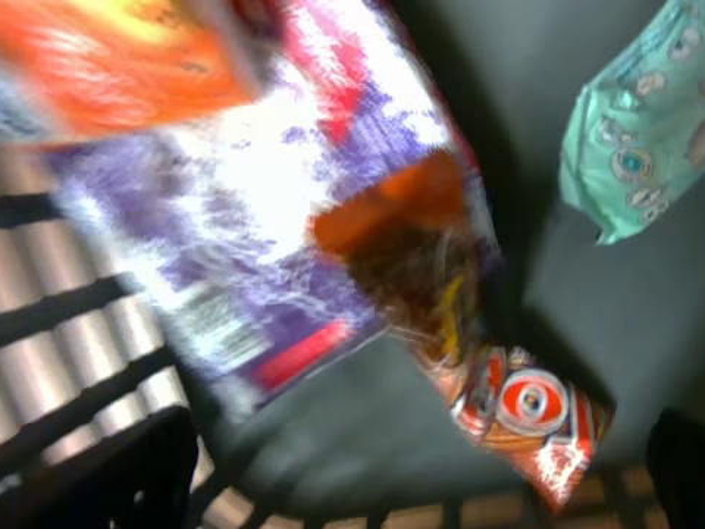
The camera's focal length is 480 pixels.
TCP aim correction toward the snack packet seen at <397, 235>:
Left by 0.01 m, up by 0.02 m
the teal packet seen at <671, 102> camera range:
0.16 m
distance camera to the snack packet seen at <397, 235>:
0.14 m
offset from gripper axis to the teal packet seen at <671, 102>:
Right by 0.09 m, up by 0.05 m
